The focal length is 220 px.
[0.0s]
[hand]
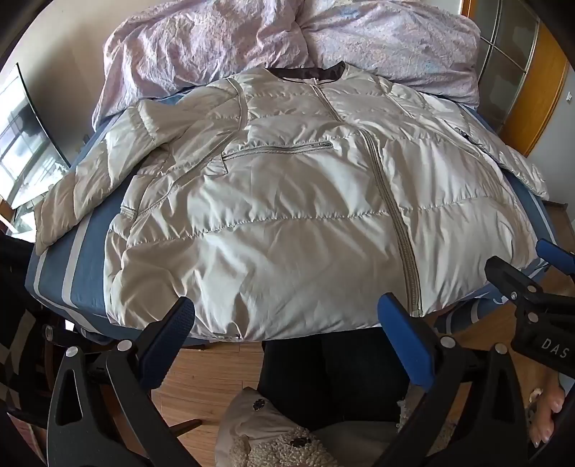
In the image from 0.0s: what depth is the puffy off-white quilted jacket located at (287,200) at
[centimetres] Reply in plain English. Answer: 18.0 cm or so.
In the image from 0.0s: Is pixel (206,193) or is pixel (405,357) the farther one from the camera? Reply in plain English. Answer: The more distant is pixel (206,193).
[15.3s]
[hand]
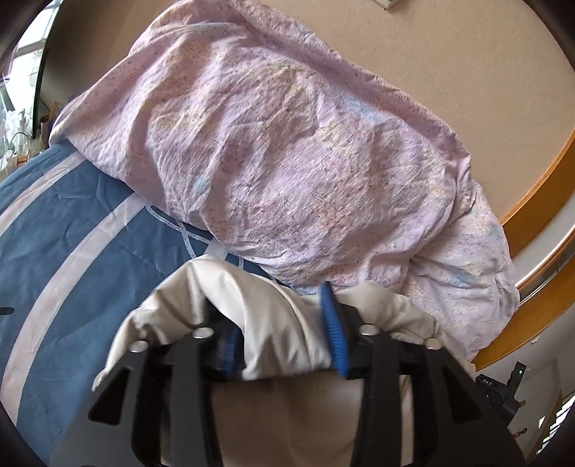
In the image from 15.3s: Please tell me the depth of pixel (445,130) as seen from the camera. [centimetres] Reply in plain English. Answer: It's about 23.1 cm away.
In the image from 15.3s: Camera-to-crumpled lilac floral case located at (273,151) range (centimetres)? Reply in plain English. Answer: Its depth is about 21.7 cm.
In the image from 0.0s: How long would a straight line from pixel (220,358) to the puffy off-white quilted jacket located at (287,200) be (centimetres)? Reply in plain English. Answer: The distance is about 77.2 cm.
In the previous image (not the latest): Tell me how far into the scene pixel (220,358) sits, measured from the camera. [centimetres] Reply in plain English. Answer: It's 71.5 cm away.
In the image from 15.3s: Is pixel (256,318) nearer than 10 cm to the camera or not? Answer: Yep
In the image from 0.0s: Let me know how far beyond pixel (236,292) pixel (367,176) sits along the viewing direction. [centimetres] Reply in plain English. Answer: 5.7 cm behind.
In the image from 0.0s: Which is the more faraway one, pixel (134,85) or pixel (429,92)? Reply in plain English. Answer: Farther: pixel (429,92)
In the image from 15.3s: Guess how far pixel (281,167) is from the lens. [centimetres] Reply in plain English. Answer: Pixel (281,167) sits about 22.2 cm away.
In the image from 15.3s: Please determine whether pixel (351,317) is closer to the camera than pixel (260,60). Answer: Yep
